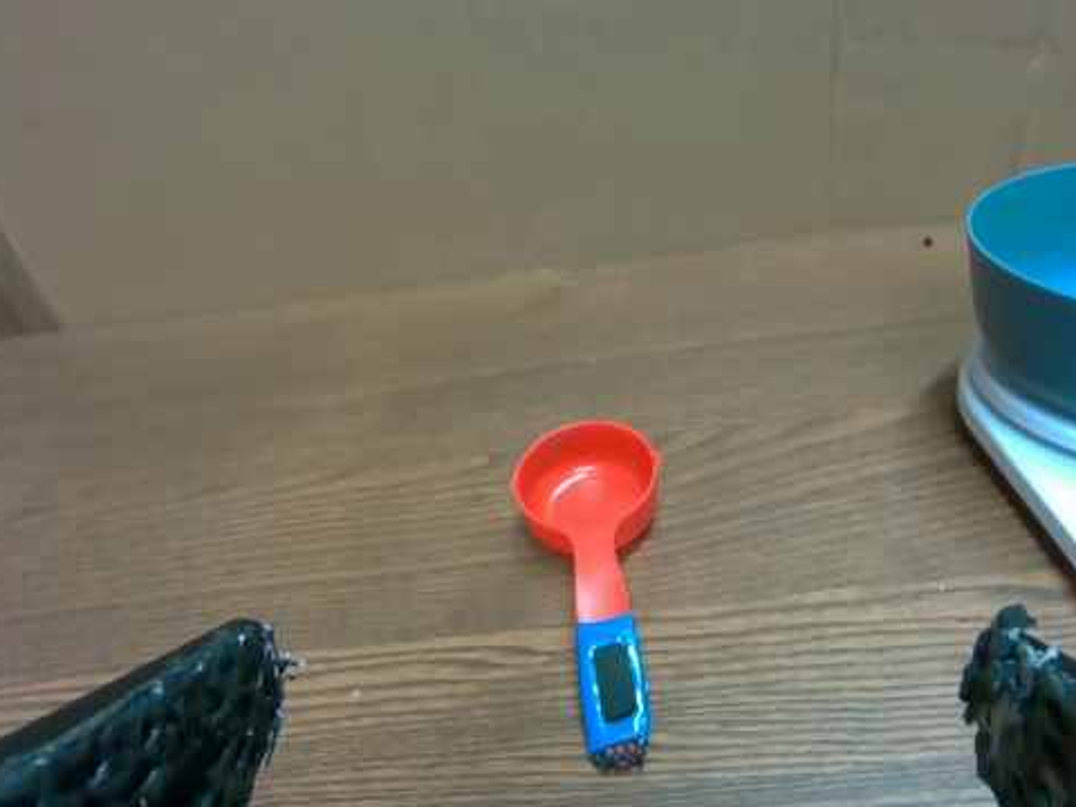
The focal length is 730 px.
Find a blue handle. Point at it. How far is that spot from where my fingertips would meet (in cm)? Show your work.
Where the fingertips would meet: pixel (628, 663), depth ≈ 9.5 cm
Blue handle: pixel (610, 646), depth ≈ 25.8 cm
Forward = object depth - fingertip depth = 25.8 - 9.5 = 16.3 cm
Right of the fingertips ≈ -0.8 cm
Down from the fingertips ≈ 5.2 cm
Straight-line distance = √(forward² + right² + down²) = √(16.3² + (-0.8)² + 5.2²) = 17.1 cm
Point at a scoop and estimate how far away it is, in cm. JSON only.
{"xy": [583, 478], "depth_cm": 34.1}
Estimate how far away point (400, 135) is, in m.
0.537
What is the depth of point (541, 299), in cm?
54.6
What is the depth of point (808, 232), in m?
0.589
